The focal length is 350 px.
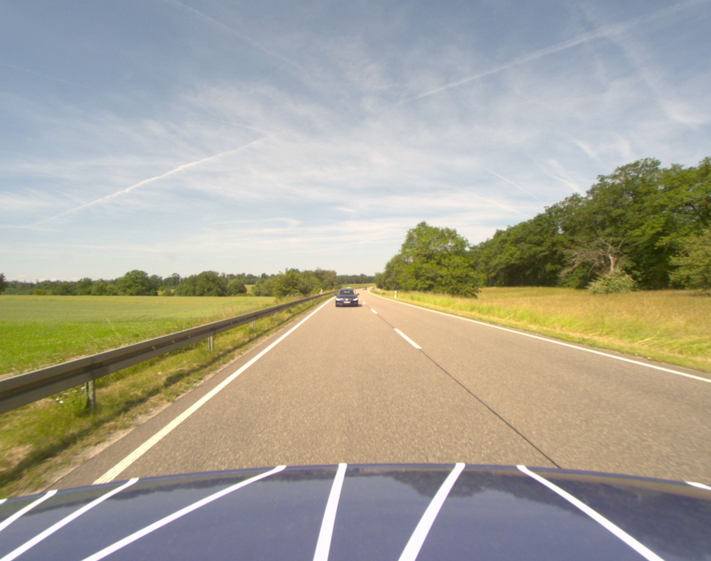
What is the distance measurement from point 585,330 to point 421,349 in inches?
268

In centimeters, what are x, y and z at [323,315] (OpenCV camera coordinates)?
(-195, 207, 2044)

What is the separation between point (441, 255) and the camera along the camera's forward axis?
2514 inches

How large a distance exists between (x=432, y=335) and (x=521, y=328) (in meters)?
4.66

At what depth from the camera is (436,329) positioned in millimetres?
13313

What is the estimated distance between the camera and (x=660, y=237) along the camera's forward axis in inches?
2183

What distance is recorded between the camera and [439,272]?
57.2 metres

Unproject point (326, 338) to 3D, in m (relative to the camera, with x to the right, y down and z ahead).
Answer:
(-0.97, 1.90, 11.17)

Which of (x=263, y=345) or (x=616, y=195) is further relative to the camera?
(x=616, y=195)

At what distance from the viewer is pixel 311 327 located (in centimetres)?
1464

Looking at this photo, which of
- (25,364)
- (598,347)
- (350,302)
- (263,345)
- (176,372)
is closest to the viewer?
(176,372)

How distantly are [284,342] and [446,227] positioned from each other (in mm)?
54601

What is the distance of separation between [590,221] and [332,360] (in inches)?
3071

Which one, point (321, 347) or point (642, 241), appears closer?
point (321, 347)

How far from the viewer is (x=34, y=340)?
24770mm

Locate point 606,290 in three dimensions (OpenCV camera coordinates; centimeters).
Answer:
(2601, 114, 3706)

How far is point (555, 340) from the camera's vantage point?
10194mm

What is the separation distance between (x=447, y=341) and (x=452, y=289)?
52301 mm

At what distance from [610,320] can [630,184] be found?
65.4m

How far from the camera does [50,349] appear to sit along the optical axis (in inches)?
792

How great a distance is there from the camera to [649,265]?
58.9 meters

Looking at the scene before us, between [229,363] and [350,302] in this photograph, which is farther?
[350,302]

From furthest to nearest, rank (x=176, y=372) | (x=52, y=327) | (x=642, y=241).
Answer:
1. (x=642, y=241)
2. (x=52, y=327)
3. (x=176, y=372)
